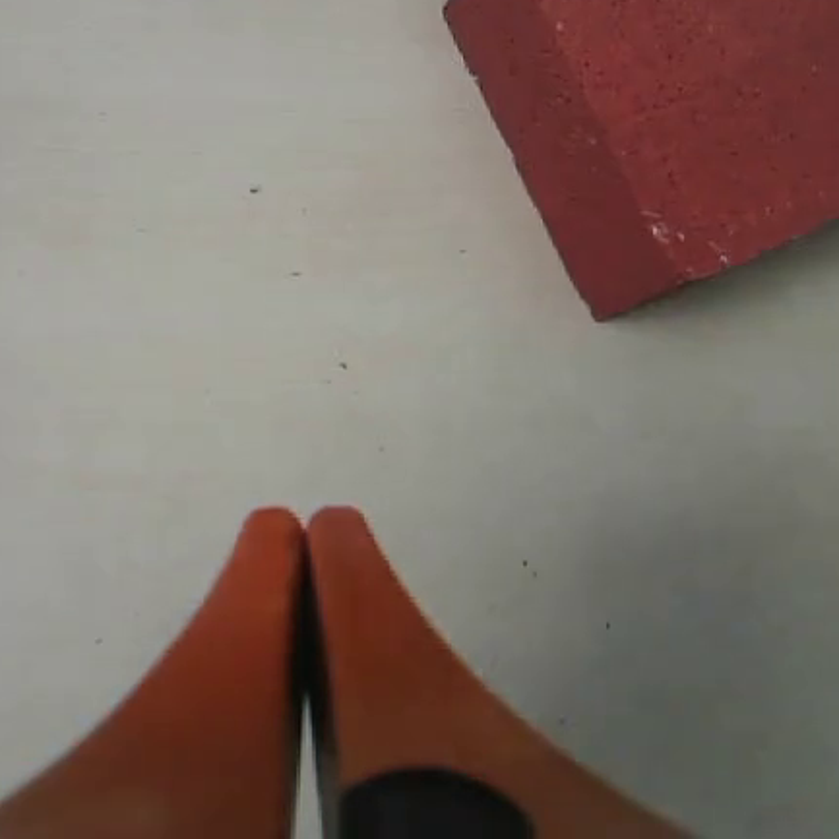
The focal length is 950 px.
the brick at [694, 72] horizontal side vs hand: Right.
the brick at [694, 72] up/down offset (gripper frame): 4 cm up.
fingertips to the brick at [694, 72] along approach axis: 19 cm.
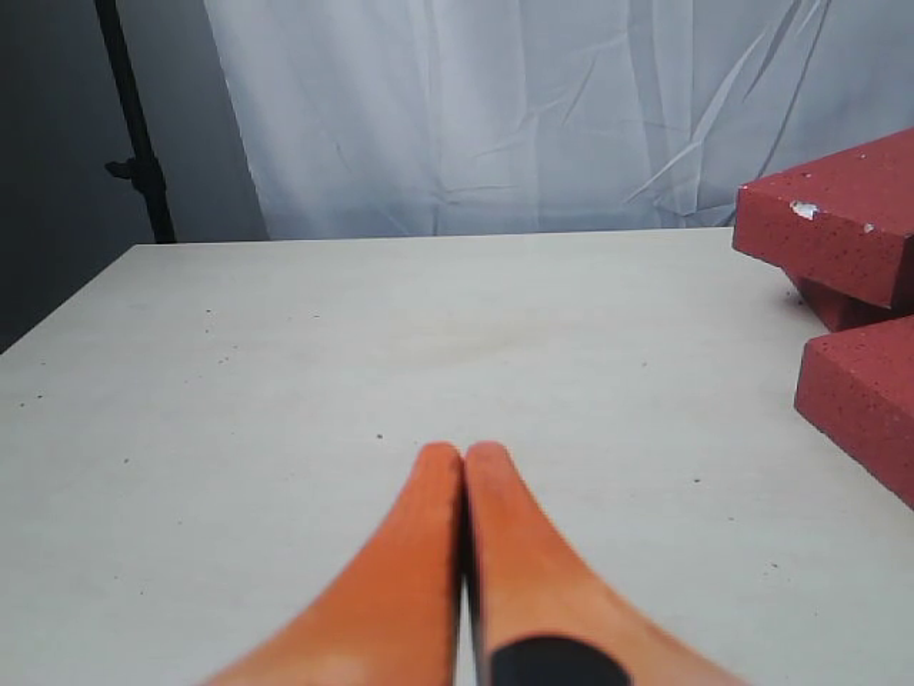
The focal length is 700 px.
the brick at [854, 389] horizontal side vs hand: Right.
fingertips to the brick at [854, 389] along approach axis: 23 cm.
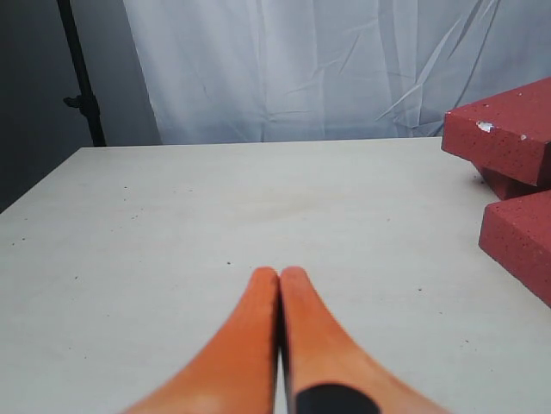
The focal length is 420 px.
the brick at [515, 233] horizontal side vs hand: Right.
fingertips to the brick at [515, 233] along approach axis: 23 cm.
